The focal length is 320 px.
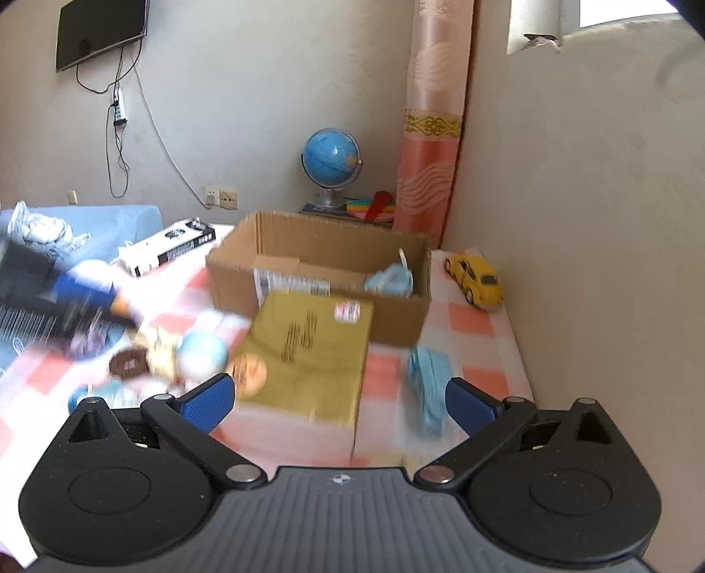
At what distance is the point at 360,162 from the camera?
1.067m

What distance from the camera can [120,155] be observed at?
4.181 feet

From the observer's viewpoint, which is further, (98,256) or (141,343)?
(98,256)

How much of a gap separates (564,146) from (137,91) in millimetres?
1665

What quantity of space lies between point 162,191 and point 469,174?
139.2 cm

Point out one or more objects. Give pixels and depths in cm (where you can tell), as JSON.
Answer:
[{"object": "yellow toy car", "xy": [473, 280], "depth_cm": 39.6}, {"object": "round blue-and-white toy", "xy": [202, 355], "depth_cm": 24.9}, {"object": "beige pouch", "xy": [160, 353], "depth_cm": 26.3}, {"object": "globe", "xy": [330, 159], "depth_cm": 102.3}, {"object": "yellow tissue pack", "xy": [303, 348], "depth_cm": 23.3}, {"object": "brown hair tie", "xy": [127, 362]}]

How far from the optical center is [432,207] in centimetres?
85.6

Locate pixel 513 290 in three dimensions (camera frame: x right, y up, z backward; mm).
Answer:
(221, 15, -382)

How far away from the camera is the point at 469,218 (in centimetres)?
64.7

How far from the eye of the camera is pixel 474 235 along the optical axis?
601 mm

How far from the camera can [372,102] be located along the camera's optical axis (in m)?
1.062

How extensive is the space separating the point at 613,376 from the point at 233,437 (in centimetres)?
27.8

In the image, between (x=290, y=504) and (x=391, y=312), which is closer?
(x=290, y=504)

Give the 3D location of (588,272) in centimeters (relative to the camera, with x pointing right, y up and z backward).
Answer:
(21.1, 2.5, -22.1)

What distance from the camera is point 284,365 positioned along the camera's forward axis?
219 mm

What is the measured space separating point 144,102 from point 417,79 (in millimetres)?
1255

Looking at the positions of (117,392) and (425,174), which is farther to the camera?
(425,174)

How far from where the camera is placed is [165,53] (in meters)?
0.977
